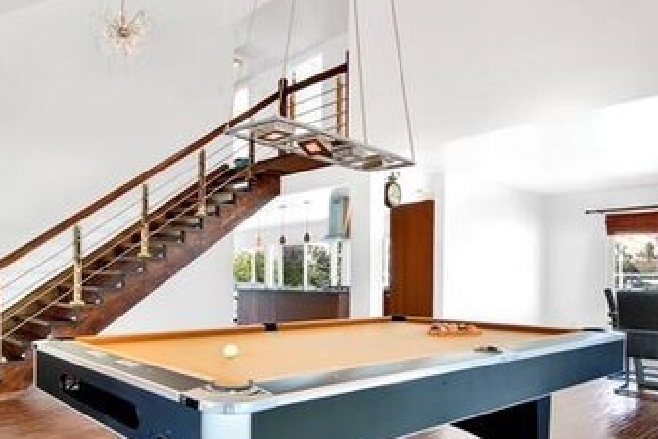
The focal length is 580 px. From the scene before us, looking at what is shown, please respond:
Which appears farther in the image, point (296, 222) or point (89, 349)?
point (296, 222)

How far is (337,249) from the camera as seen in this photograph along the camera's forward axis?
37.7ft

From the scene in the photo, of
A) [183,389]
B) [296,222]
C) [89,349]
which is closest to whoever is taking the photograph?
[183,389]

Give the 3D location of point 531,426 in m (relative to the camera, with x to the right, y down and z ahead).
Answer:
(1.03, 1.09, 3.14)

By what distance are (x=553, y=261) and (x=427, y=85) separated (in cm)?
454

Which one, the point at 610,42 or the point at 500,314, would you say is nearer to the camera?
the point at 610,42

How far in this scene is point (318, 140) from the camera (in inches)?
131

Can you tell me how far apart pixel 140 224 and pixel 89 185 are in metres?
0.76

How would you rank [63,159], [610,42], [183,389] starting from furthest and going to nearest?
[63,159] > [610,42] > [183,389]

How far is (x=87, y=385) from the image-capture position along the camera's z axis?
6.19 ft

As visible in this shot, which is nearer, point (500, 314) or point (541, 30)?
point (541, 30)

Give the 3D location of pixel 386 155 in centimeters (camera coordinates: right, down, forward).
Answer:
(33, -37, 375)

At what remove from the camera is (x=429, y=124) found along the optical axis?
6419mm

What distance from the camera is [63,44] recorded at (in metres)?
6.26

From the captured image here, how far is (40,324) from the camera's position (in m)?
5.01

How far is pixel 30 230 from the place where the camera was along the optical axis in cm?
579

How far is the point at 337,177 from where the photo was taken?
8.20 meters

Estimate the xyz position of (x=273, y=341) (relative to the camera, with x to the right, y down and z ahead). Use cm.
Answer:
(-28, 61, 283)

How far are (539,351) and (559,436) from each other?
1.86 m

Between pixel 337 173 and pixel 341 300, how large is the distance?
6.60ft

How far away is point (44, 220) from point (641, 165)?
6.79 metres

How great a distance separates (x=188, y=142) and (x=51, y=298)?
9.30ft

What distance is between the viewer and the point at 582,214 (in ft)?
31.2
